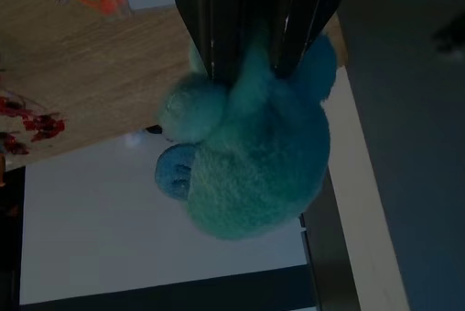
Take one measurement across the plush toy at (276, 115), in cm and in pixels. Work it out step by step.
True span ≈ 4.4 cm
Edges: (192, 71), (328, 142)
Apparent span = sqrt((328 - 192)^2 + (142 - 71)^2) = 153 px
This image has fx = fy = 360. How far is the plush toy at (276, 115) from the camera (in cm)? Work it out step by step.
Distance from the camera = focal length * true span / apparent span = 360 * 4.4 / 153 = 10.4 cm
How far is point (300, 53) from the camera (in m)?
0.085
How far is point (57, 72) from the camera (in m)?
0.409
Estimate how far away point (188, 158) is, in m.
0.107
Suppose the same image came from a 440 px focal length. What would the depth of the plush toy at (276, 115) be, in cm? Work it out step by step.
Distance from the camera = focal length * true span / apparent span = 440 * 4.4 / 153 = 12.7 cm
